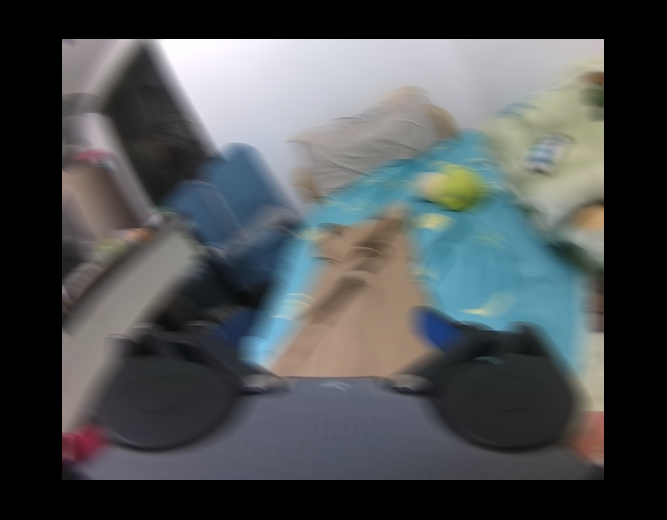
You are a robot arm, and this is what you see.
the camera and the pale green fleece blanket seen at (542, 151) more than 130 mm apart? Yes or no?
yes
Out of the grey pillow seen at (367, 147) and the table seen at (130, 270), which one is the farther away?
grey pillow
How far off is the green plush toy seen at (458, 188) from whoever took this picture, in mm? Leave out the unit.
537
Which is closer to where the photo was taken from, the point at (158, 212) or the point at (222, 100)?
point at (222, 100)
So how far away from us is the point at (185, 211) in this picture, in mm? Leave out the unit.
1516
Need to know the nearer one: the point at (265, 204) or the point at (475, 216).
point at (475, 216)
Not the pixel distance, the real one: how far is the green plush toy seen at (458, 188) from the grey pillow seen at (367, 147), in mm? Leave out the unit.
659
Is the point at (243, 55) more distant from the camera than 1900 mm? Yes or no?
no
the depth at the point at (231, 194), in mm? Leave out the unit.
1469
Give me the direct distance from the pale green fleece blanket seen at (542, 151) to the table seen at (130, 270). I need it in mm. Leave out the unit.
1000
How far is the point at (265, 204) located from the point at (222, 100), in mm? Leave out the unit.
734
